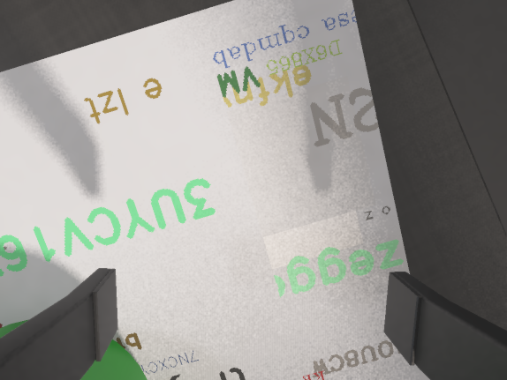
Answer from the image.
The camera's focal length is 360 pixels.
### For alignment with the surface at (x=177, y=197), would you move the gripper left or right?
left

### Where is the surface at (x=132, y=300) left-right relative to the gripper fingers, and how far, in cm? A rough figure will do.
left 6 cm

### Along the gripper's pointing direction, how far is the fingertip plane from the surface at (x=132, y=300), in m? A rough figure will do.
0.05 m

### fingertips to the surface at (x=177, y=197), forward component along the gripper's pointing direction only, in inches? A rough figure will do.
2 in

